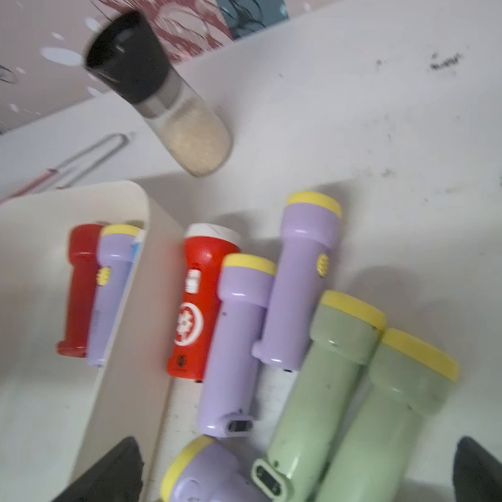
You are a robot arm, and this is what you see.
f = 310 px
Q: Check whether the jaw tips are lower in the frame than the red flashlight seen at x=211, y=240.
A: yes
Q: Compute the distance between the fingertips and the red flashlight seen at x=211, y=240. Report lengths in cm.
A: 18.9 cm
